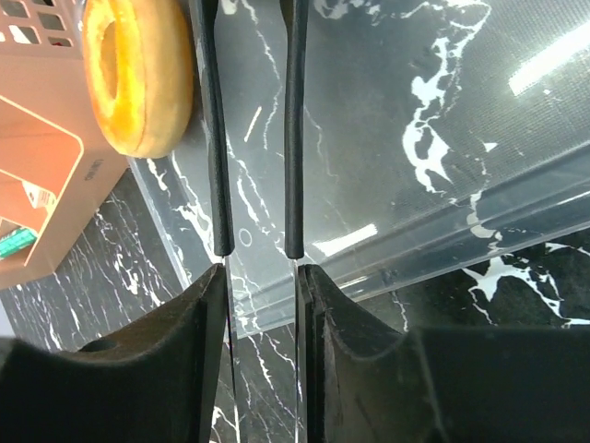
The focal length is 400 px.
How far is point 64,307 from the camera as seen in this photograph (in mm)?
498

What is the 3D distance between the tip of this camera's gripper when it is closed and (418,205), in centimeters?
6.5

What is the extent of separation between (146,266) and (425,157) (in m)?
0.247

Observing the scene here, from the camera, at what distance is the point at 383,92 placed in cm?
15.6

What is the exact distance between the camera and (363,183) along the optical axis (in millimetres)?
171

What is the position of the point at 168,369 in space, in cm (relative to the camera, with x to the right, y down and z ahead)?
(-1.9, 2.2, 5.9)

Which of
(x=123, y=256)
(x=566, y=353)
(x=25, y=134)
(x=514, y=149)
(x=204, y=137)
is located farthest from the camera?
(x=123, y=256)

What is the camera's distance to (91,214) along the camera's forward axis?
0.365 meters

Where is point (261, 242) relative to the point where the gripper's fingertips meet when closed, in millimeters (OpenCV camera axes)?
(-7, -7, 73)

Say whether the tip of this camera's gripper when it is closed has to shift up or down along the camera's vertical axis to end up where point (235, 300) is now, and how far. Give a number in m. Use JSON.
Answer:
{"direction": "down", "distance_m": 0.031}

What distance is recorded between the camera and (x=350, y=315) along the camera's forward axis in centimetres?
9.2

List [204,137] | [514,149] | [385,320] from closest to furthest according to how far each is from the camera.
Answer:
1. [514,149]
2. [385,320]
3. [204,137]

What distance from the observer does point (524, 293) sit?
13.9 centimetres

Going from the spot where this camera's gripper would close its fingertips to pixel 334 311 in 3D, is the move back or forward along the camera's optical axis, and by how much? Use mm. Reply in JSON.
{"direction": "back", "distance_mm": 55}

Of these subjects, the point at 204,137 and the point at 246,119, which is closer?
the point at 246,119

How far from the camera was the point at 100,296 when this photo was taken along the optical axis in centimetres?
40.3

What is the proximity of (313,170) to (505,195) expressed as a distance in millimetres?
82

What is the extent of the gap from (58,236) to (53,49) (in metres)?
0.186

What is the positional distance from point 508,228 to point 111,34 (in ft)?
0.687

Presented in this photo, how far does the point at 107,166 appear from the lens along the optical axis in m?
0.285

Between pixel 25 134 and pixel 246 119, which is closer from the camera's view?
pixel 246 119

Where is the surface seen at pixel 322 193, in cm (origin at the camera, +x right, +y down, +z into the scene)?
(1.2, -1.3, 18.6)

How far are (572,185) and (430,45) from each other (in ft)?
0.214

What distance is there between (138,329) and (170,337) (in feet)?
0.038

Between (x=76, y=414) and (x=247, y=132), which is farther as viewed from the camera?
(x=247, y=132)

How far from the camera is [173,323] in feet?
0.279

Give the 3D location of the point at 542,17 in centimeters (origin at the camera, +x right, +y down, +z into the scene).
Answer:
(7.3, -6.0, 11.8)
